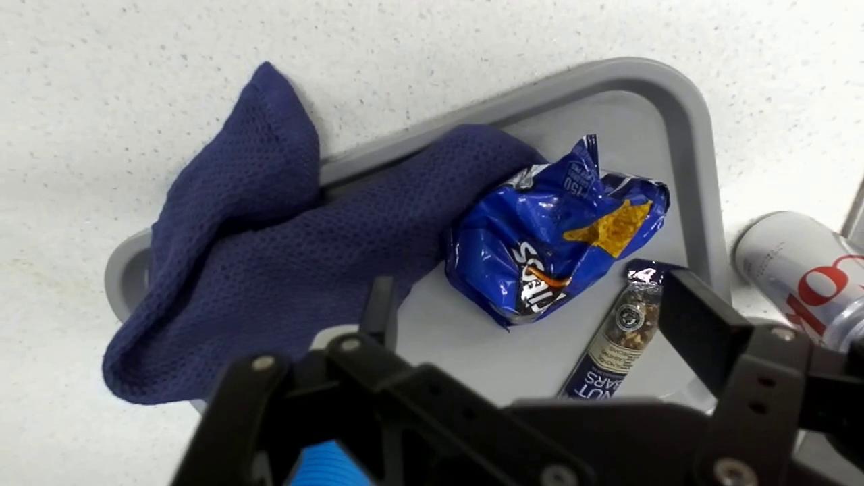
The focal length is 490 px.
The blue chip bag at 565,220, length end to end?
A) 0.074 m B) 0.114 m
B
Looking at the blue chip bag at 565,220, how wide is it?
A) 0.081 m B) 0.159 m
A
Next, the distance between the gray tray at 628,100 and the blue chip bag at 565,220.
A) 0.164 m B) 0.027 m C) 0.090 m D) 0.049 m
C
